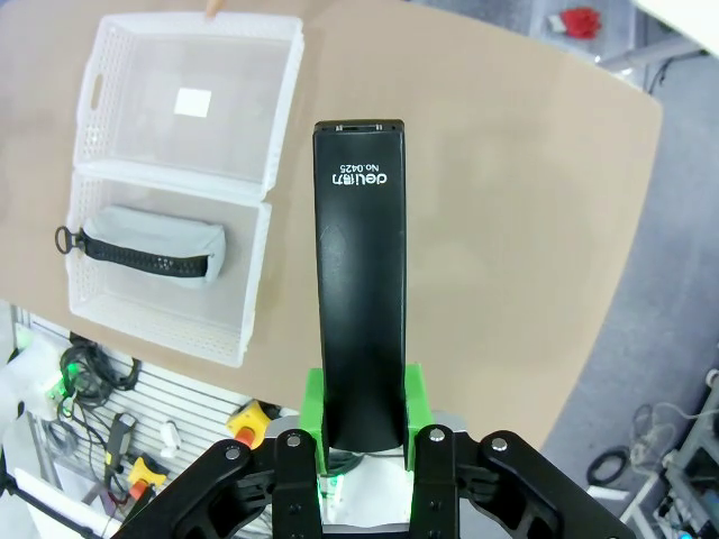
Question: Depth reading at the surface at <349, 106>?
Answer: About 46.9 centimetres from the camera.

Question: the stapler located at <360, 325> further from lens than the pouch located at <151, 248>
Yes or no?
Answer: no

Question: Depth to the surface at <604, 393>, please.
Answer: Approximately 150.6 centimetres.

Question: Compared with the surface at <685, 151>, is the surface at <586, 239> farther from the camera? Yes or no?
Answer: no

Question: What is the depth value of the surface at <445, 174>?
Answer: Estimated at 48.5 centimetres.

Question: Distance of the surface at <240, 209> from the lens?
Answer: Roughly 51.0 centimetres.

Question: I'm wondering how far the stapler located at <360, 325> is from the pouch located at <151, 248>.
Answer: About 45.7 centimetres.

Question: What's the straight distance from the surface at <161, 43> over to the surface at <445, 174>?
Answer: It comes to 43.1 centimetres.

